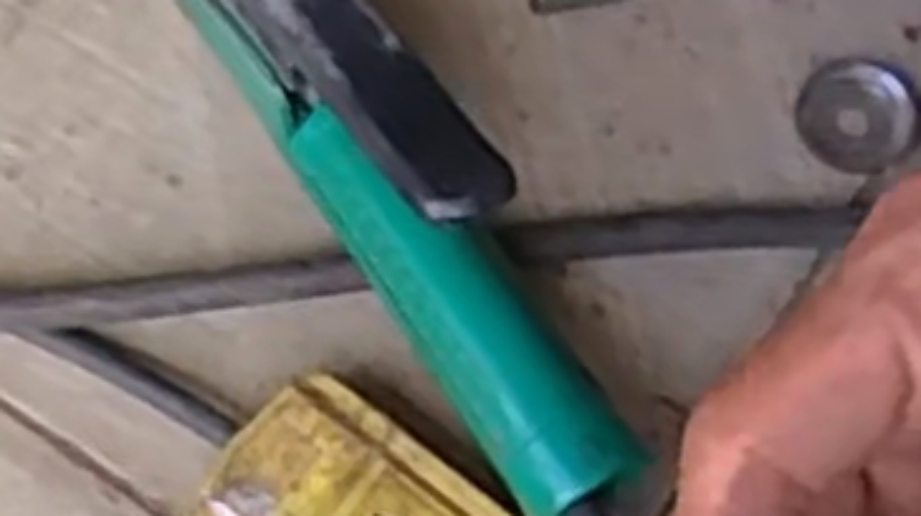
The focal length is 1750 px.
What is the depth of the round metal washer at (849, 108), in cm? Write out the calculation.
Edge pixels: (793, 116), (920, 115)
Real span ≈ 4.0 cm
Span in pixels = √((920 - 793)² + (116 - 115)²) = 127 px
Distance = focal length × real span / span in pixels = 1750 × 4.0 / 127 = 55.1 cm
